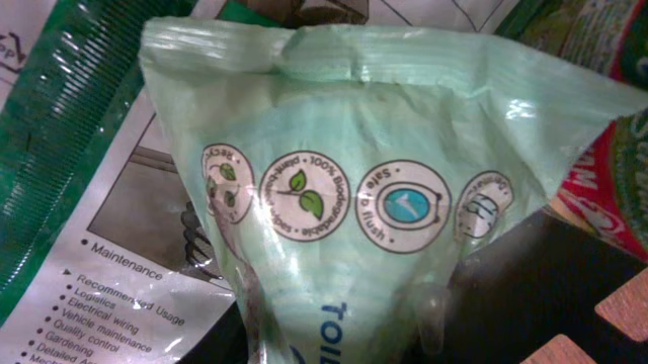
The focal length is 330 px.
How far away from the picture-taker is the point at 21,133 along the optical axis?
73 millimetres

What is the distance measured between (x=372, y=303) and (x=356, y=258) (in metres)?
0.01

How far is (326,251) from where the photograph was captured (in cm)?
6.7

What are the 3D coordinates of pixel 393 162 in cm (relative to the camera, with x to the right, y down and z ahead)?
(1.4, -0.4, 6.6)

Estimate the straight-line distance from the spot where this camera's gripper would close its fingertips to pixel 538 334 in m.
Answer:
0.07

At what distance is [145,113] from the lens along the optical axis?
0.251 ft

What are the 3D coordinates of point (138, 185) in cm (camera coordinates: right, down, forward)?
(-4.6, 0.1, 8.0)

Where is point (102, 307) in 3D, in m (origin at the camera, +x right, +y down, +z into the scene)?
(-0.060, 0.034, 0.087)

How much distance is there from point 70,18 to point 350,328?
0.288ft

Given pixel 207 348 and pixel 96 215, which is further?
pixel 96 215

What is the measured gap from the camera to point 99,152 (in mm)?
78

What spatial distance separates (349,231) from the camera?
66mm

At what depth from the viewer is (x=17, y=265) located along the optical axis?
82 millimetres

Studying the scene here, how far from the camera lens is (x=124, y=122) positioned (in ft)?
0.25

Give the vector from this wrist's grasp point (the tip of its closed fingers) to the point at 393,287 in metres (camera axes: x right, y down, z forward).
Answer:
(0.015, -0.012, -0.028)

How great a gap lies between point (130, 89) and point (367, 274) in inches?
2.67

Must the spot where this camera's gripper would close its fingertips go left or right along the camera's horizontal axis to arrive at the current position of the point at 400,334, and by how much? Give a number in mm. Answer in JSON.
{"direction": "right", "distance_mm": 17}

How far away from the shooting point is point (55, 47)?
7.0 cm

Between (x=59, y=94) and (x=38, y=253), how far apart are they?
0.135 feet

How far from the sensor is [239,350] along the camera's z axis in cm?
6.6

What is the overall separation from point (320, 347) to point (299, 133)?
4.4 centimetres
